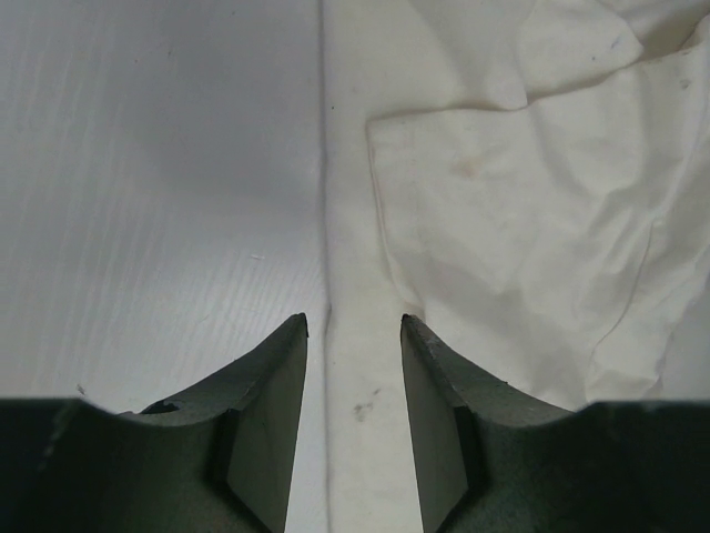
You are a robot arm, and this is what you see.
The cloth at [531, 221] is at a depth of 223 millimetres.
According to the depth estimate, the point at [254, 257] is 193 millimetres from the camera.
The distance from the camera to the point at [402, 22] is 172 millimetres.
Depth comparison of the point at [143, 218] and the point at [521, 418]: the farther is the point at [143, 218].
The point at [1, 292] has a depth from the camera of 174 millimetres.
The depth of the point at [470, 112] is 193 millimetres.
